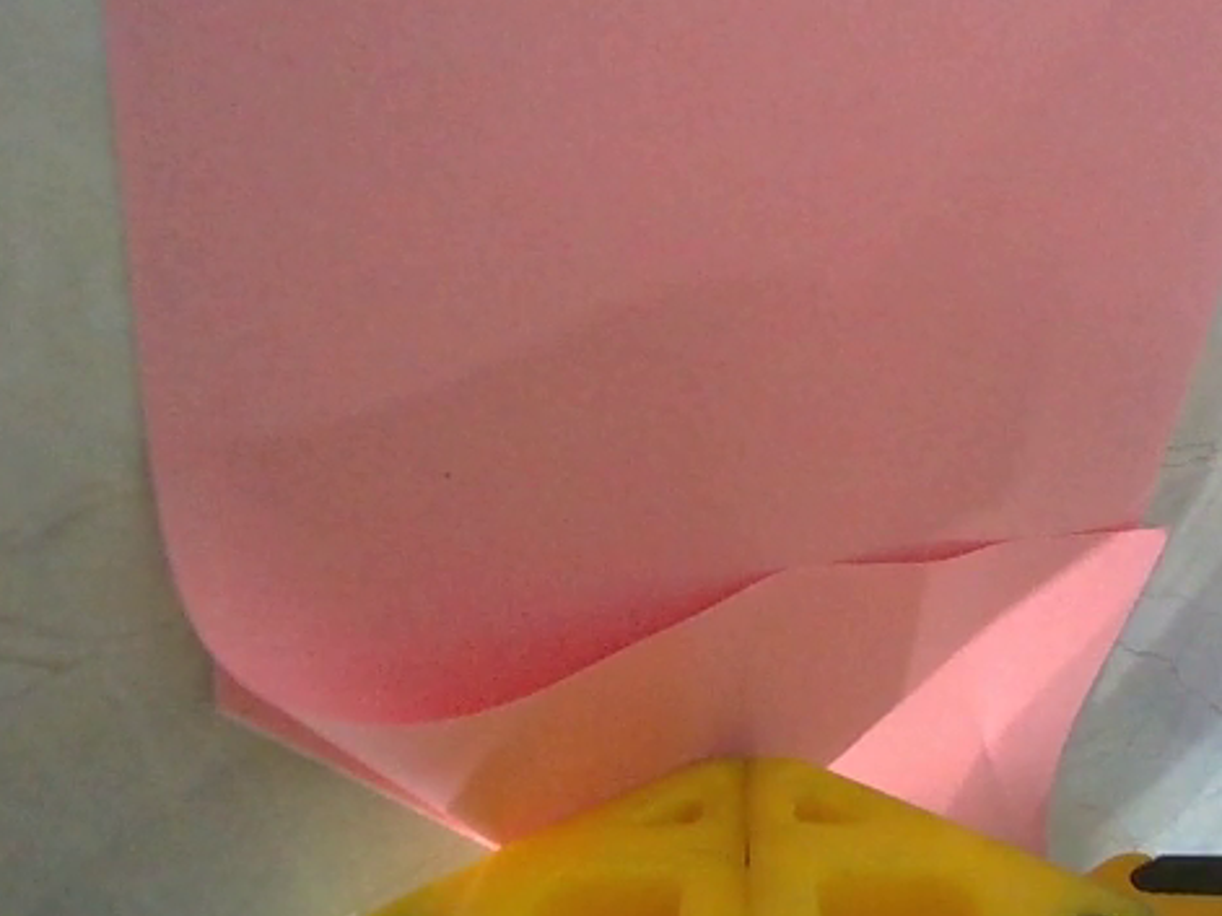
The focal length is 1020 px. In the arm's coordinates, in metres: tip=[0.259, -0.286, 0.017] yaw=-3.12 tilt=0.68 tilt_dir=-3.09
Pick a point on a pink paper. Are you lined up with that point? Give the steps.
Pink paper: pixel (665, 206)
Spot straight below the gripper: (729, 801)
Gap right in the image ≈ -0.006 m
Gap up in the image ≈ 0.056 m
Image right, in the arm's axes = (cos(yaw), sin(yaw)) = (cos(-3.12), sin(-3.12)) = (-1.000, -0.022)
Image up, in the arm's axes = (-sin(yaw), cos(yaw)) = (0.022, -1.000)
Move = gap right × image right + gap up × image up = -0.006 × (-1.000, -0.022) + 0.056 × (0.022, -1.000) = (0.007, -0.056) m
New position = tip + move = (0.259, -0.286) + (0.007, -0.056) = (0.266, -0.342) m
Distance to move = √(0.007² + (-0.056)²) = 0.056 m
Lined up (within 0.02 m)? 0.056 ≥ 0.02, so no
